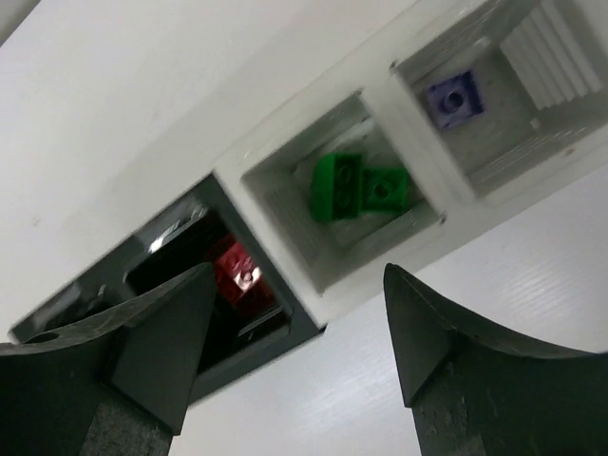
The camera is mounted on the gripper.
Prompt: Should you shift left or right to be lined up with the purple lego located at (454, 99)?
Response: right

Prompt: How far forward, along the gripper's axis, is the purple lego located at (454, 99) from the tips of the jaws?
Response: around 147 mm

